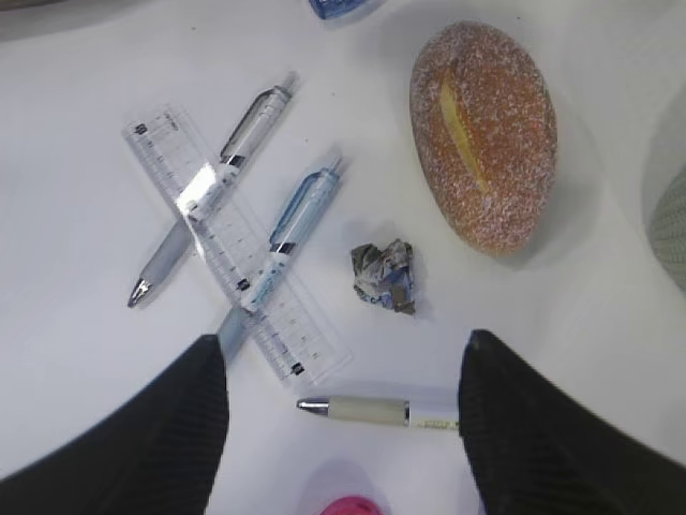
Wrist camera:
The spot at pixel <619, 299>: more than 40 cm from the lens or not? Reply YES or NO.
NO.

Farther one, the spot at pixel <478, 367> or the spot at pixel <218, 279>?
The spot at pixel <218, 279>.

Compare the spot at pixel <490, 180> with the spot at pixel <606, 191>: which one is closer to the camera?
The spot at pixel <490, 180>.

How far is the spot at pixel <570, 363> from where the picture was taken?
26.8 cm.

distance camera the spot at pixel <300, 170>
28.8 cm.

